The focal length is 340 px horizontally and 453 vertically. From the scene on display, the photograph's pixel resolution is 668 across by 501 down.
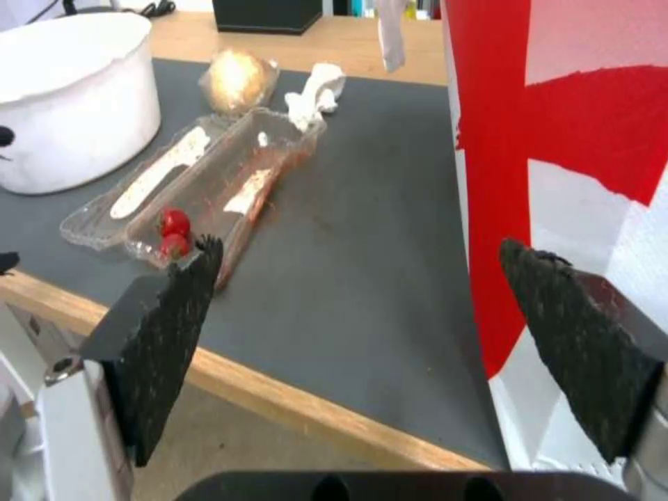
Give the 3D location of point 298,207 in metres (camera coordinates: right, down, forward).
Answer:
(-0.037, -0.034, 0.355)

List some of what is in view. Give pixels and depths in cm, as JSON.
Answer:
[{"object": "bag", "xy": [557, 125], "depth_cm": 12.3}, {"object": "tray", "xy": [209, 188], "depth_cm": 34.5}]

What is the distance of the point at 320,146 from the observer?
1.390ft

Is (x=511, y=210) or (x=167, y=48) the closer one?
(x=511, y=210)

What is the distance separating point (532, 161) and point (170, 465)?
1071 millimetres

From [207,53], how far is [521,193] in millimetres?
655

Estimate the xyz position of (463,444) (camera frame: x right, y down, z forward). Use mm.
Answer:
(77, 87, 200)

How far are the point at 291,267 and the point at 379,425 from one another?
5.40 inches

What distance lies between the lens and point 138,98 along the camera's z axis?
0.395m

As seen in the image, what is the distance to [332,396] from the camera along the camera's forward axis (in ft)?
0.738

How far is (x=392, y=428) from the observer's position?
21.0 cm

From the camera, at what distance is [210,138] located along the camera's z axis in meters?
0.405

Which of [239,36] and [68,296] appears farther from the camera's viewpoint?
[239,36]

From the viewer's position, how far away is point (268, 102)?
0.482 meters

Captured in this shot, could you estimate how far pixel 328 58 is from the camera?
59.1 cm

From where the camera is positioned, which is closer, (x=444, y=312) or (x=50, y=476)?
(x=50, y=476)

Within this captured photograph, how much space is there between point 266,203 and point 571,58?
28.7 cm

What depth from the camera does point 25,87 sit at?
0.440 meters
